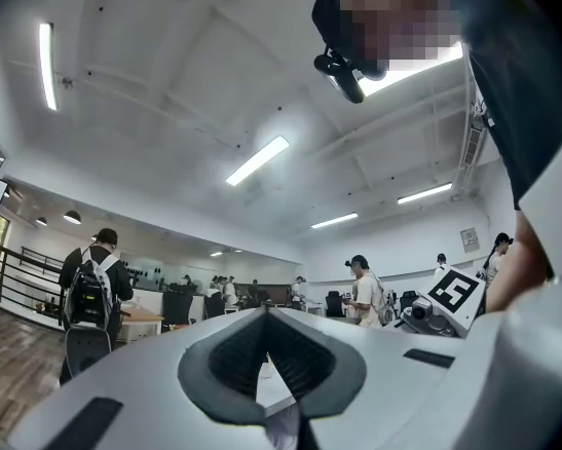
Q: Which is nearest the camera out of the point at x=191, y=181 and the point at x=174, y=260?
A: the point at x=191, y=181
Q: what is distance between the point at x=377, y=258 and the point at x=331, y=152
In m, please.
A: approximately 3.38 meters
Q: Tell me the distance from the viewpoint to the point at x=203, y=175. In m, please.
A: approximately 3.38 meters
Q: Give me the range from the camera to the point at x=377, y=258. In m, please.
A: approximately 4.26 meters
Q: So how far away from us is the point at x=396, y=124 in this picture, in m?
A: approximately 2.11 meters
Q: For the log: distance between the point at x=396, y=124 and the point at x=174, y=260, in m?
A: approximately 8.33 meters
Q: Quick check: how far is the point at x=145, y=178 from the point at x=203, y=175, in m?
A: approximately 1.32 meters
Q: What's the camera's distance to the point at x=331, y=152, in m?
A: approximately 2.81 meters
